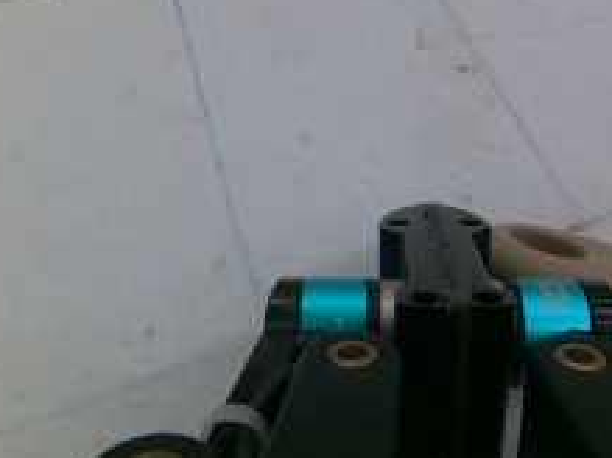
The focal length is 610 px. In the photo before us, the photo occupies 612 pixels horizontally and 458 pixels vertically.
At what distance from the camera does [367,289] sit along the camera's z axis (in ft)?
0.267

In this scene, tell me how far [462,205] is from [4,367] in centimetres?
9.3

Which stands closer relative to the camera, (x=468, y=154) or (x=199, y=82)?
(x=468, y=154)

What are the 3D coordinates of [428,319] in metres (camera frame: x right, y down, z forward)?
(0.015, 0.011, 0.073)

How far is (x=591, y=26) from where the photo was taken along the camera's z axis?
0.455 ft

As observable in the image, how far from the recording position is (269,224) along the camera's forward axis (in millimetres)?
125

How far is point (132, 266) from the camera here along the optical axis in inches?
4.97

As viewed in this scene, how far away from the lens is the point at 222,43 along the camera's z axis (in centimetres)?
15.7

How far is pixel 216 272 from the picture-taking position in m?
0.122

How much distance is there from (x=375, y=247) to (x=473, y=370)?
1.89 inches

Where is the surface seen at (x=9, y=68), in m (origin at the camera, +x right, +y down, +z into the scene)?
(-0.076, -0.042, 0.165)

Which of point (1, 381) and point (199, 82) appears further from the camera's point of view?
point (199, 82)

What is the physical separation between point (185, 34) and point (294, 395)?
122 mm

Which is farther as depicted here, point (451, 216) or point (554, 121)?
point (554, 121)

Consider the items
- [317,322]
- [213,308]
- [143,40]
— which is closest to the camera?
[317,322]

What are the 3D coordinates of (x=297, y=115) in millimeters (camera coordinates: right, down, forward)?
(-2, -26, 140)

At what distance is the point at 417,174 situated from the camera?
125mm

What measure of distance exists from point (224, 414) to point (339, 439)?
17mm

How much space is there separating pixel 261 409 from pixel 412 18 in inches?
4.47

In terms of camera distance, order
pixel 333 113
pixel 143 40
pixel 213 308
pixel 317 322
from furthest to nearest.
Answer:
pixel 143 40
pixel 333 113
pixel 213 308
pixel 317 322

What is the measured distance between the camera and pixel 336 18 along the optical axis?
155 millimetres

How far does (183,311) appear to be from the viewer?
11.9cm

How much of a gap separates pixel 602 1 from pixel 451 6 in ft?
0.122
